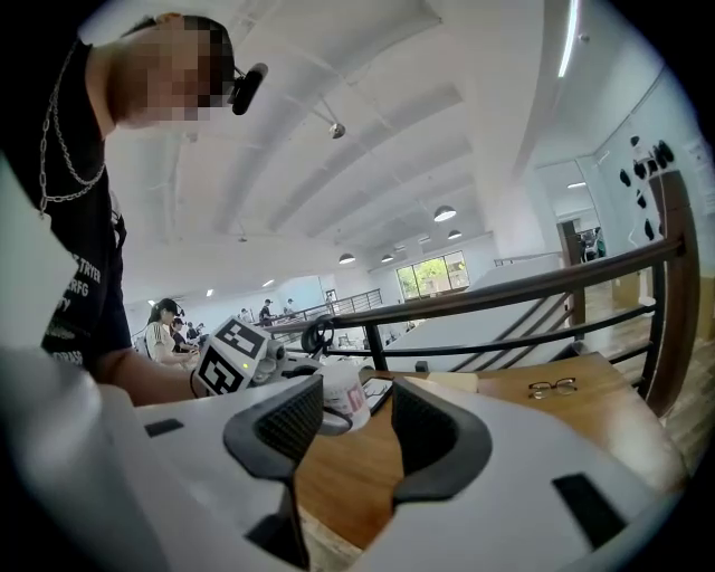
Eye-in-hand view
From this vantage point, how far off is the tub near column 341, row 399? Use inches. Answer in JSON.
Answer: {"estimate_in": 6.8}
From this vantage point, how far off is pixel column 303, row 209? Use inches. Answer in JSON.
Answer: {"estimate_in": 162.3}
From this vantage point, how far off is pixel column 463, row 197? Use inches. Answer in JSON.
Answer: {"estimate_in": 174.9}
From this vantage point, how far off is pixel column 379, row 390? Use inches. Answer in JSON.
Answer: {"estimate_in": 22.9}
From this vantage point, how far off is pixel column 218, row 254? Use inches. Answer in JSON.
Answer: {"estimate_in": 154.4}
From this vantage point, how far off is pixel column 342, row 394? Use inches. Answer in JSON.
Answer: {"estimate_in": 6.8}
